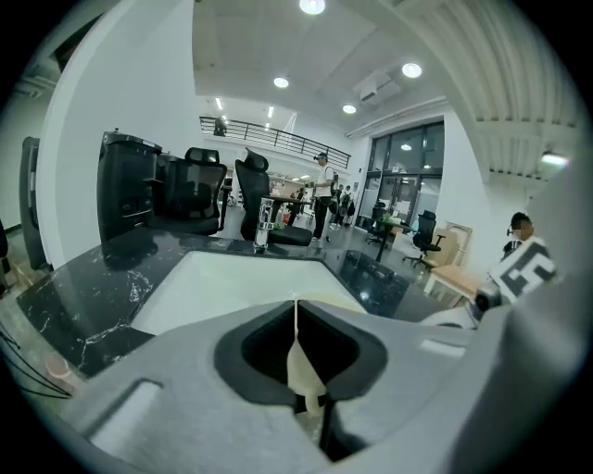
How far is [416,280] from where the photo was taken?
5.947 feet

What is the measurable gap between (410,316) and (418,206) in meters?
5.23

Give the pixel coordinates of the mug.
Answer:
(304,369)

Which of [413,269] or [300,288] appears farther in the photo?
[413,269]

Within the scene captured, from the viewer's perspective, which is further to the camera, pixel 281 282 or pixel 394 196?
pixel 394 196

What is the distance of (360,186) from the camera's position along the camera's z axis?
18.654ft

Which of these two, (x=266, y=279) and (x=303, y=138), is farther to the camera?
(x=303, y=138)

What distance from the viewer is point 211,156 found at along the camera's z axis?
3.855 ft

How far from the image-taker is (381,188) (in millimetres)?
5080

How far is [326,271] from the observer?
0.45m

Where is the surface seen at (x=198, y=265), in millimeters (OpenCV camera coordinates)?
(-252, 80, 315)

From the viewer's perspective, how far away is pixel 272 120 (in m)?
5.13

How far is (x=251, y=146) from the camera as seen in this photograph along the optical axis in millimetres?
4902

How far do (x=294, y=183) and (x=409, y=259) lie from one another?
5.26 m

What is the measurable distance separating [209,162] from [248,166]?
0.47 meters

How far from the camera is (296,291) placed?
0.33 meters

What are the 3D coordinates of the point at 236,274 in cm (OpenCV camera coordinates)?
(-15.1, 10.2, 33.3)

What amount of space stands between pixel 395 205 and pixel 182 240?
19.244 ft
